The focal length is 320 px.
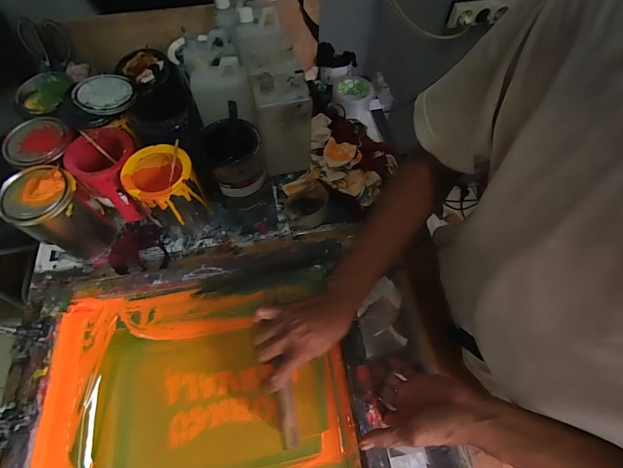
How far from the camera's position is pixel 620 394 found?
0.239 meters

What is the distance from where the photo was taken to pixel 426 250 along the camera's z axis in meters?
0.624

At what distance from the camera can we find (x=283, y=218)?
2.096 ft

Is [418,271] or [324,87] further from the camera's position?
[324,87]

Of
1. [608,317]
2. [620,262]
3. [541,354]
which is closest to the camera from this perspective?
[620,262]

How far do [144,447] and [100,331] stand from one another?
194 millimetres

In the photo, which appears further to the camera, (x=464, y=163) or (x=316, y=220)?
(x=316, y=220)

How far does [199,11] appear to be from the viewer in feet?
2.050

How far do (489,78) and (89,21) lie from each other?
74.1 cm

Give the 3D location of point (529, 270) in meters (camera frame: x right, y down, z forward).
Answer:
(0.190, 0.032, 0.283)

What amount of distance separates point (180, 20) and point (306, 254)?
0.538 m

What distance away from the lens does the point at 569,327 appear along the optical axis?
26.2 cm

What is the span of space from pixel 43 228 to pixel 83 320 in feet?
0.522

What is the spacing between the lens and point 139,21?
627 millimetres

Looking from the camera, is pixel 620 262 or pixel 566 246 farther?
pixel 566 246

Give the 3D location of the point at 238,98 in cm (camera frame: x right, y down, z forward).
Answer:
(-12.8, -23.4, 55.2)

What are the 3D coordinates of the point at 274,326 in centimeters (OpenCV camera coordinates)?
(-4.8, 11.7, 40.8)

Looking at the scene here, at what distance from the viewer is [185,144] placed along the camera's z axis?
1.870 ft

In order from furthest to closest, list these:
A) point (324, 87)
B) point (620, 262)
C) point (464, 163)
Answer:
point (324, 87), point (464, 163), point (620, 262)

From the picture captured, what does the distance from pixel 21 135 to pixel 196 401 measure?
0.529m

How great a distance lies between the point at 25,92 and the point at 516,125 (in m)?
0.755

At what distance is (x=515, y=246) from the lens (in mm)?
295

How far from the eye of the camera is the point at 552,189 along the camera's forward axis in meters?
0.248
